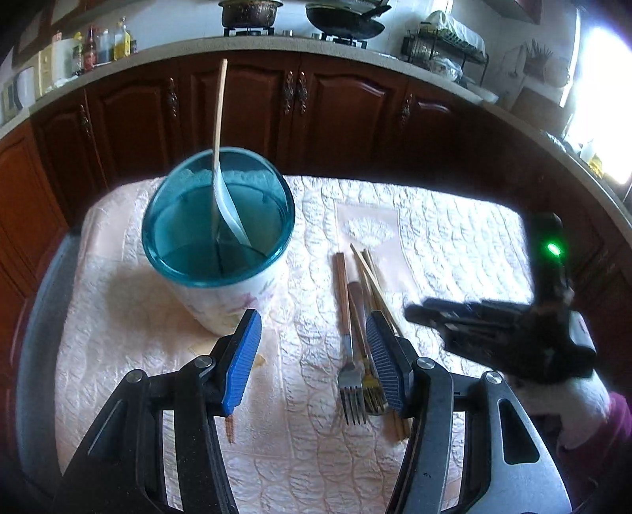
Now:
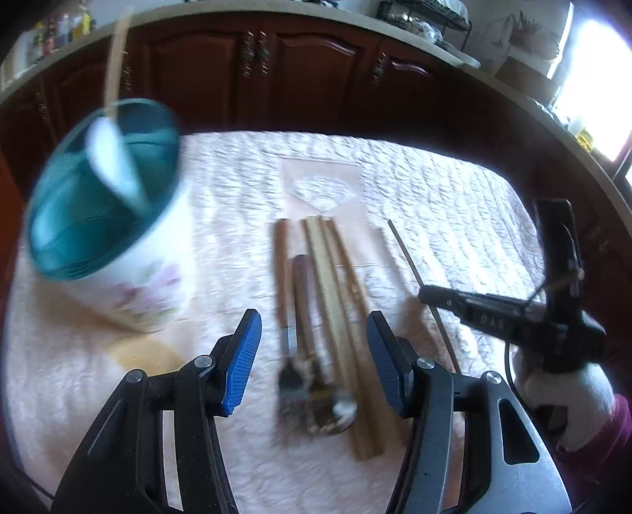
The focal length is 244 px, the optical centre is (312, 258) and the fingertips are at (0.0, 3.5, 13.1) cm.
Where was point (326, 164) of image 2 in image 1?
[372, 208]
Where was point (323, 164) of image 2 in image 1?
[369, 208]
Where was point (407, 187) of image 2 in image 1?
[435, 227]
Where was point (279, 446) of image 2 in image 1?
[338, 426]
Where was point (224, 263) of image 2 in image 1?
[295, 285]
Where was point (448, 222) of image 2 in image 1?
[467, 256]
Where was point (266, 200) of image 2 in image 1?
[325, 236]
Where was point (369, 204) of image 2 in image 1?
[405, 242]
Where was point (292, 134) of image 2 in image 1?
[344, 181]
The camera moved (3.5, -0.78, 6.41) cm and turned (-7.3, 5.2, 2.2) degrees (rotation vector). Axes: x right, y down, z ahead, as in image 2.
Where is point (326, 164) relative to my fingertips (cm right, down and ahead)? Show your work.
Match in image 1: (372, 208)
Lens distortion: too large to triangulate
Estimated depth: about 26.8 cm
Right of the camera: about 1.6 cm
Down from the camera: about -11.0 cm
Offset = (right, down, depth) - fingertips = (1.6, -11.0, 26.8) - (0.0, 3.5, 13.1) = (1.6, -14.5, 13.7) cm
Between the fingers? no
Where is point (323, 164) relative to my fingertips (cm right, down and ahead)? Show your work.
Match in image 1: (369, 208)
Lens distortion: too large to triangulate
Estimated depth: about 26.7 cm
Right of the camera: about 1.2 cm
Down from the camera: about -10.9 cm
Offset = (right, down, depth) - fingertips = (1.2, -10.9, 26.7) - (0.0, 3.5, 13.1) = (1.2, -14.4, 13.6) cm
Between the fingers? no
